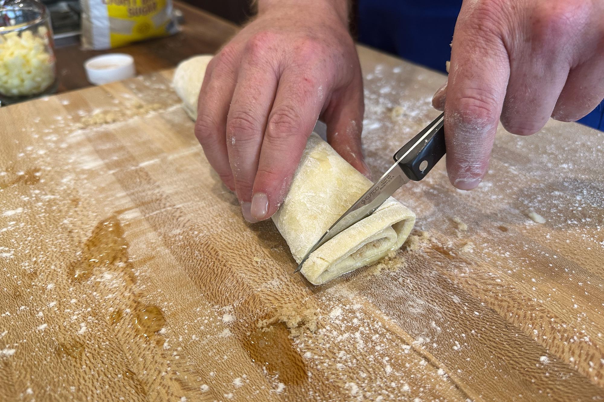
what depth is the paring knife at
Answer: Around 11.7 inches.
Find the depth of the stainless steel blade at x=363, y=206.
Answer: Around 12.1 inches.
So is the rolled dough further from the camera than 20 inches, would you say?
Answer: No.
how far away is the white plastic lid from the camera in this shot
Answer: Around 20.6 inches.
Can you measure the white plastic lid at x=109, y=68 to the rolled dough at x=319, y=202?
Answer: Around 11.5 inches.
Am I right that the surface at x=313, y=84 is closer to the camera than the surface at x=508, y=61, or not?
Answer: No.
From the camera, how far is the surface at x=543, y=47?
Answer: Around 10.6 inches.
